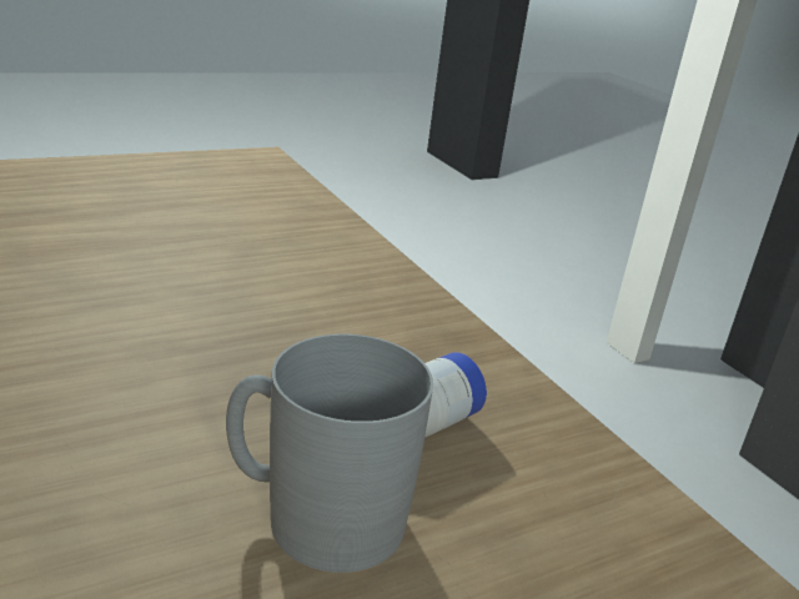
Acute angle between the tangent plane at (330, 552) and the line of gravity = 4°
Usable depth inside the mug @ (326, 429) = 9.7 cm
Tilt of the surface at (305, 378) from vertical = 1°
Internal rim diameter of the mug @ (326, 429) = 8.3 cm
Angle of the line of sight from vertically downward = 63°
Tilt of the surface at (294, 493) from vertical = 2°
